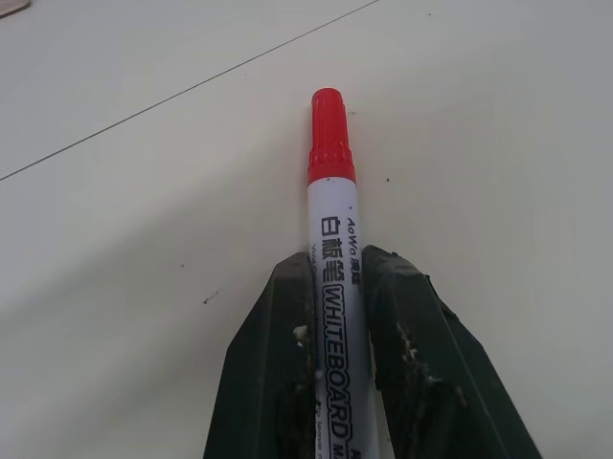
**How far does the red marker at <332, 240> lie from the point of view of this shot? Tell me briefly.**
3.8 inches or so.

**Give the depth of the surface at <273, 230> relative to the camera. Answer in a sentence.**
The camera is 4.6 inches from the surface at <273, 230>.

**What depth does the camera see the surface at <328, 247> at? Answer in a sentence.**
The surface at <328, 247> sits about 3.8 inches away.

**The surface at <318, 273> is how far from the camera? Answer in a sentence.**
I'd estimate 3.7 inches.

